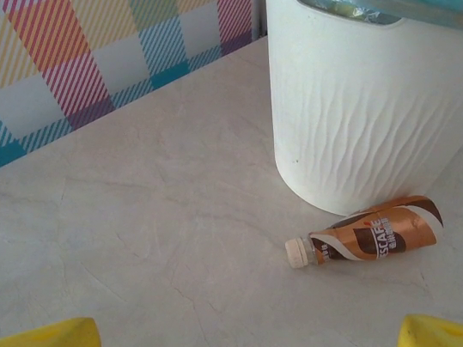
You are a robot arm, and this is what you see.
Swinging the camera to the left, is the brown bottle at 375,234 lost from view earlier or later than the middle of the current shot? earlier
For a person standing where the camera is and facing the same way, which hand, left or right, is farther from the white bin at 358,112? left
